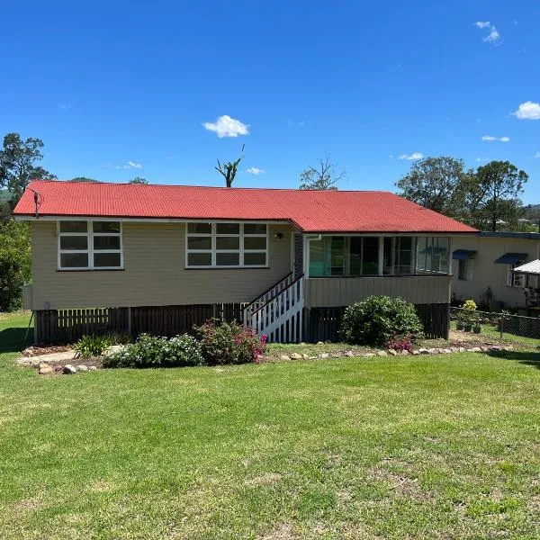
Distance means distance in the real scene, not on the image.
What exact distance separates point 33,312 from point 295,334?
23.5 ft

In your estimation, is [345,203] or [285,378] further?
[345,203]

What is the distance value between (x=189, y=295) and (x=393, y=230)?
6.12 meters

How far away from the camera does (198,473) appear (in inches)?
184

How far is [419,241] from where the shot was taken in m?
15.3

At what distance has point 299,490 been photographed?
4.27m

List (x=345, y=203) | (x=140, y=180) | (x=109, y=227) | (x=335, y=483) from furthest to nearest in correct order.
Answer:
1. (x=140, y=180)
2. (x=345, y=203)
3. (x=109, y=227)
4. (x=335, y=483)

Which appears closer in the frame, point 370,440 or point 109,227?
point 370,440

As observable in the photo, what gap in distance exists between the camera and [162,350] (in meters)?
10.3

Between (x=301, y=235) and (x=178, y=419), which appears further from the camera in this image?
(x=301, y=235)

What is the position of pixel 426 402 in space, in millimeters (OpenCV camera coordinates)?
(2223, 1890, 6949)

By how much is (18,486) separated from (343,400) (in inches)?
169

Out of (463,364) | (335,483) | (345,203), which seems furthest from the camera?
(345,203)

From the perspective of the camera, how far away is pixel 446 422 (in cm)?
598

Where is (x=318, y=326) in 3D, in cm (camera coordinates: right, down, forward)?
(138, 161, 1399)

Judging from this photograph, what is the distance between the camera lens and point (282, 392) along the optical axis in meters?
7.61

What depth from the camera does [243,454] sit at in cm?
509

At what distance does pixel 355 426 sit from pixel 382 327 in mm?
7092

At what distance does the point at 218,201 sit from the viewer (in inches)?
598

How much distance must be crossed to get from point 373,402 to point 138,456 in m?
3.41

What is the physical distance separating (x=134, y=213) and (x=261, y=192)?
5178mm

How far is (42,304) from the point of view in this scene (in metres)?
12.7

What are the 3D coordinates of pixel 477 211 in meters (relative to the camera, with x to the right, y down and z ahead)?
(20.88, -5.93, 49.12)
